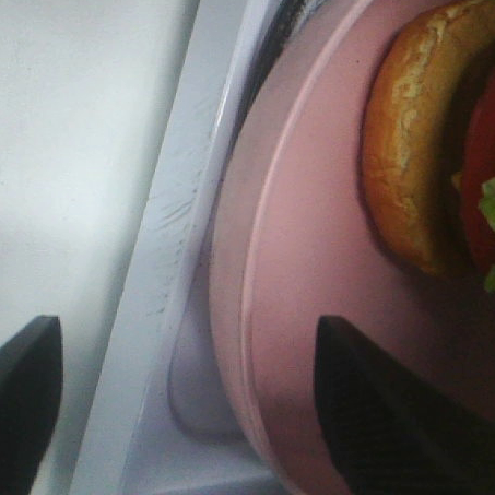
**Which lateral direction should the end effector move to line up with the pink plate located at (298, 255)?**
Right.

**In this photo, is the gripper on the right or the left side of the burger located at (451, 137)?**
Left.

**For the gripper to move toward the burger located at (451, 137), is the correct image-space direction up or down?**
Up.

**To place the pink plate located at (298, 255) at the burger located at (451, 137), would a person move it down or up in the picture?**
Up.

